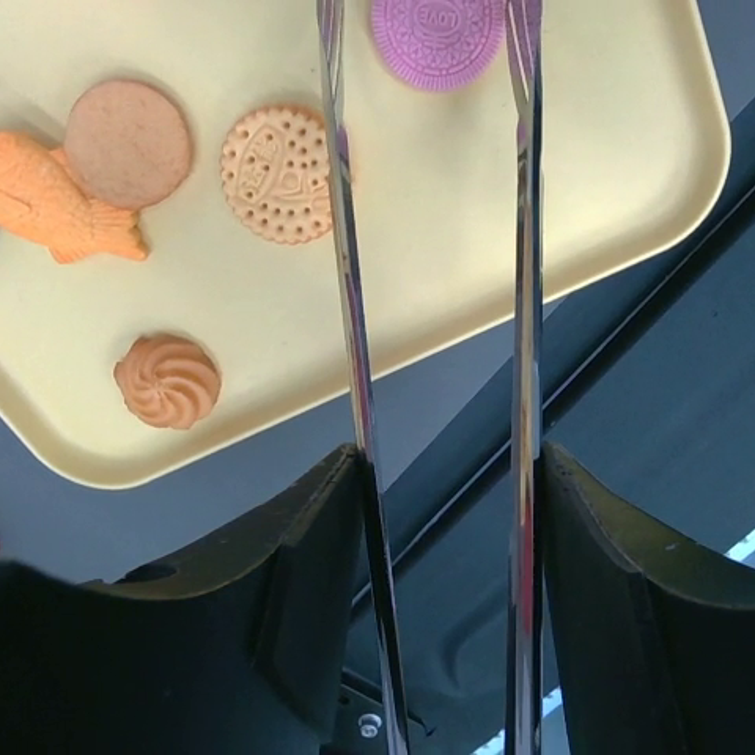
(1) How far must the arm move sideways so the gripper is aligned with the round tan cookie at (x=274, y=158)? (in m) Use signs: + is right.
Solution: -0.063
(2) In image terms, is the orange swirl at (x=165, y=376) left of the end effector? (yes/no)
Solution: Yes
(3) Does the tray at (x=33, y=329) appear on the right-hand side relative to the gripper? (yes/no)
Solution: No
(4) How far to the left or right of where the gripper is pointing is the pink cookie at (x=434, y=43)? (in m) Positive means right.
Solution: -0.006
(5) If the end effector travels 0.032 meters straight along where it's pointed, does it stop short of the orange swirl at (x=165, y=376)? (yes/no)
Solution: Yes
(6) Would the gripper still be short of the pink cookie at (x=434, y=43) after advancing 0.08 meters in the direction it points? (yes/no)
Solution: Yes
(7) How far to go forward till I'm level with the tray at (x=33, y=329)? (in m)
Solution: 0.095
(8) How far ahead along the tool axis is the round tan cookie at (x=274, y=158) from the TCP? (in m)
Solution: 0.117
